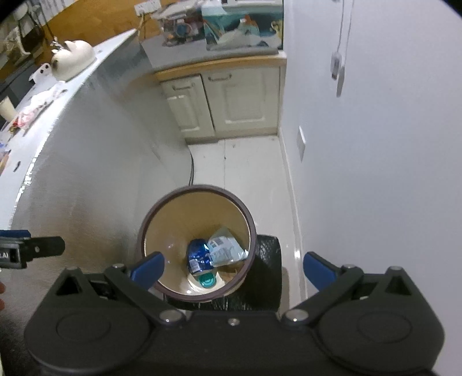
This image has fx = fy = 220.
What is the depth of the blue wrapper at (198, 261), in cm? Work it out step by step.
True span ≈ 10.6 cm
Edge pixels: (193, 239), (202, 274)
Span in the image = √((202 − 193)² + (274 − 239)²) = 36 px
Depth = focal length × true span / span in the image = 220 × 10.6 / 36 = 64.8 cm
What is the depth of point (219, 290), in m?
0.364
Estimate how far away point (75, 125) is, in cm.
35.4
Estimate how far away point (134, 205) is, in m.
0.584
